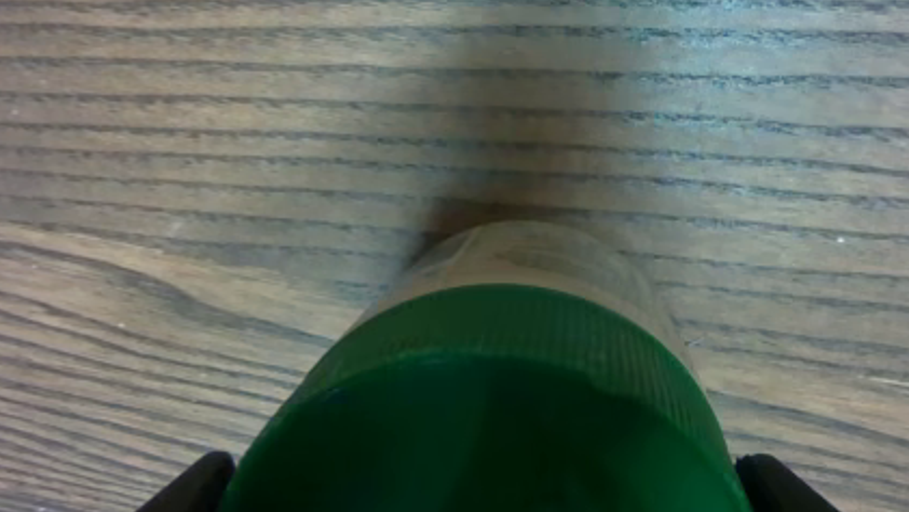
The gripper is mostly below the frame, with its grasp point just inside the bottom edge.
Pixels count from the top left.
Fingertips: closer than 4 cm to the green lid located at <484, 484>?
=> yes
